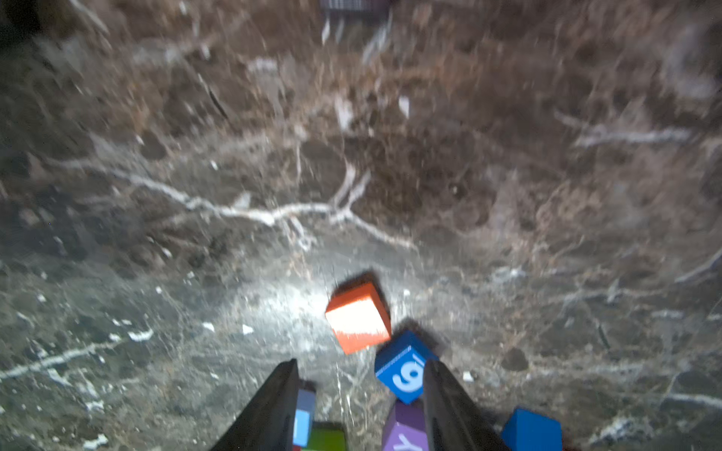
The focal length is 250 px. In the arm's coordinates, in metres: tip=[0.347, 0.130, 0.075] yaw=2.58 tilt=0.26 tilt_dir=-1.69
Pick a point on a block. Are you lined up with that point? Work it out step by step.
Block: pixel (357, 315)
Where the gripper would land: (369, 307)
Gap right in the image ≈ -0.006 m
Gap up in the image ≈ -0.005 m
Image right, in the arm's axes = (cos(yaw), sin(yaw)) = (cos(2.58), sin(2.58)) = (-0.846, 0.533)
Image up, in the arm's axes = (-sin(yaw), cos(yaw)) = (-0.533, -0.846)
Move = gap right × image right + gap up × image up = -0.006 × (-0.846, 0.533) + (-0.005) × (-0.533, -0.846) = (0.008, 0.001) m
Goal = tip + move = (0.347, 0.130) + (0.008, 0.001) = (0.355, 0.131) m
Length of the move = √(0.008² + 0.001²) = 0.008 m
Lined up (within 0.02 m)? 0.008 < 0.02, so yes
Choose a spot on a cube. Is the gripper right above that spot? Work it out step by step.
Cube: pixel (532, 431)
Where the gripper would land: (369, 307)
Gap right in the image ≈ 0.105 m
Gap up in the image ≈ -0.080 m
Image right, in the arm's axes = (cos(yaw), sin(yaw)) = (cos(2.58), sin(2.58)) = (-0.846, 0.533)
Image up, in the arm's axes = (-sin(yaw), cos(yaw)) = (-0.533, -0.846)
Move = gap right × image right + gap up × image up = 0.105 × (-0.846, 0.533) + (-0.080) × (-0.533, -0.846) = (-0.046, 0.124) m
Goal = tip + move = (0.347, 0.130) + (-0.046, 0.124) = (0.301, 0.254) m
Length of the move = √((-0.046)² + 0.124²) = 0.132 m
Lined up (within 0.02 m)? 0.132 ≥ 0.02, so no
